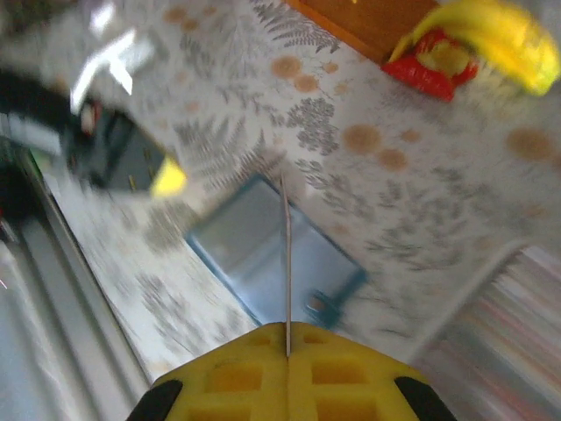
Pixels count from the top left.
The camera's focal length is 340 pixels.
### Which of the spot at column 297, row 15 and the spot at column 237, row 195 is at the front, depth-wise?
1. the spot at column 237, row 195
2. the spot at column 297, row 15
1. the spot at column 237, row 195

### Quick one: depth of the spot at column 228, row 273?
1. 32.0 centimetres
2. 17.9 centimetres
1. 32.0 centimetres

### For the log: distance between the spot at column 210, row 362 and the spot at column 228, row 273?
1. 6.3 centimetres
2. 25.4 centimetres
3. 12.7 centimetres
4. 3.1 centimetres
2. 25.4 centimetres

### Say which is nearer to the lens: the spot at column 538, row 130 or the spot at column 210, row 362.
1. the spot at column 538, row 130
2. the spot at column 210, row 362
2. the spot at column 210, row 362

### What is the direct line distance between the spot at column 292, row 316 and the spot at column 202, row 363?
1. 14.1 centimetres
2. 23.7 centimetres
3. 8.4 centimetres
2. 23.7 centimetres

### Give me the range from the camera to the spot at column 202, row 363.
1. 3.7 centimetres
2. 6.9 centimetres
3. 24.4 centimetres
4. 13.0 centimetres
2. 6.9 centimetres

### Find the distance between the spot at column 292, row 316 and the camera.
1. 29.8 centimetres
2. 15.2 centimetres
1. 29.8 centimetres

